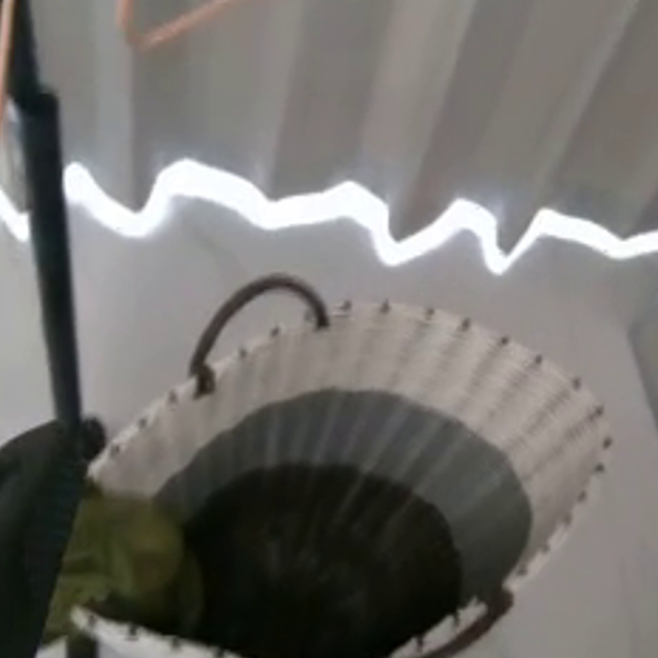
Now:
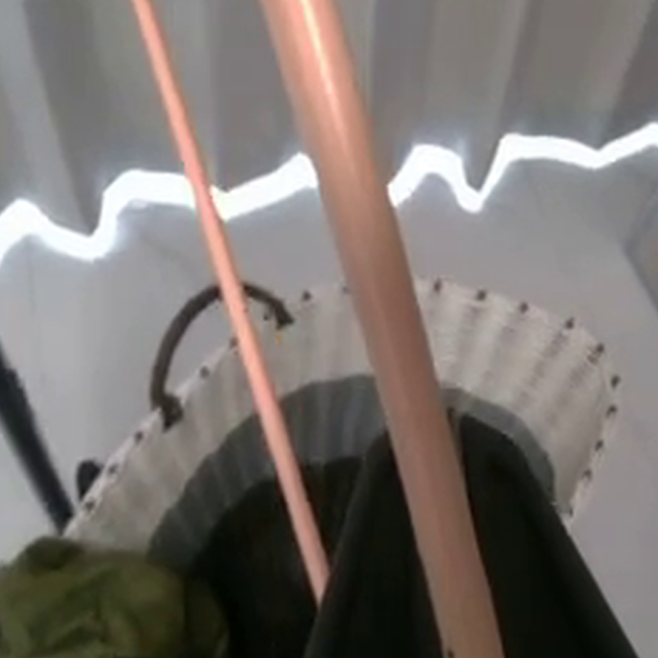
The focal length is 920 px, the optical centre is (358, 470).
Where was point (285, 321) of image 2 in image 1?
[322, 325]
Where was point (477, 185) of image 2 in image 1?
[506, 250]
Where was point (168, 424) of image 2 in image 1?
[200, 393]
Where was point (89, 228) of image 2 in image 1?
[137, 206]
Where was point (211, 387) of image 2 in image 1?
[244, 368]
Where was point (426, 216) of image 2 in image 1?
[453, 268]
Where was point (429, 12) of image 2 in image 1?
[499, 81]
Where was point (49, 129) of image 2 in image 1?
[126, 105]
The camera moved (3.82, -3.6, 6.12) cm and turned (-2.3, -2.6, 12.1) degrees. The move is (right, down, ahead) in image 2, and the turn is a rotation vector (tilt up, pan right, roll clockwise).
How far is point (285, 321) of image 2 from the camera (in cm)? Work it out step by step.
Same point in image 1: (322, 325)
Lens distortion: small
Corrected for the turn = (322, 325) rotated by (2.3, 2.6, -12.1) degrees = (330, 294)
Parallax in x = 330 − 285 = 45 px
Pixels from centre = 330 − 358 = -28 px
Depth = (focal length × move right − pixels from centre × move ahead) ÷ parallax = (920 × 3.82 − (-28) × 6.12) ÷ 45 = (3514.4 − (-171.36)) ÷ 45 = 3685.76 ÷ 45 = 81.9 cm
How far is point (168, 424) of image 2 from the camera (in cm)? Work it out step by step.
Same point in image 1: (200, 393)
Lens distortion: small
Corrected for the turn = (200, 393) rotated by (2.3, 2.6, -12.1) degrees = (225, 387)
Parallax in x = 225 − 168 = 57 px
Pixels from centre = 225 − 358 = -133 px
Depth = (focal length × move right − pixels from centre × move ahead) ÷ parallax = (920 × 3.82 − (-133) × 6.12) ÷ 57 = (3514.4 − (-813.96)) ÷ 57 = 4328.36 ÷ 57 = 75.9 cm
